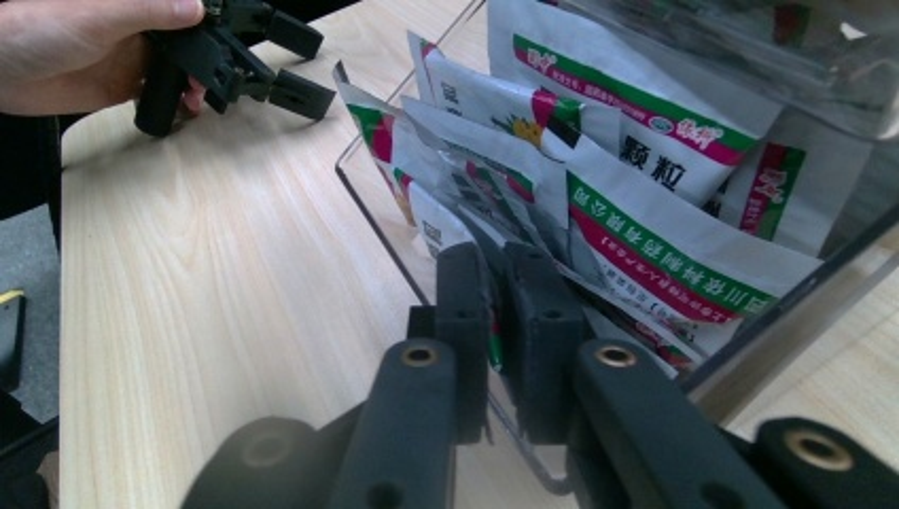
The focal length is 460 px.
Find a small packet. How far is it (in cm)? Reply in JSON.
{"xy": [698, 121], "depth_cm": 9.0}
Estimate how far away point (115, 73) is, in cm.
30.5
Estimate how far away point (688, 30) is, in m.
0.089
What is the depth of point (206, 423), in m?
0.195
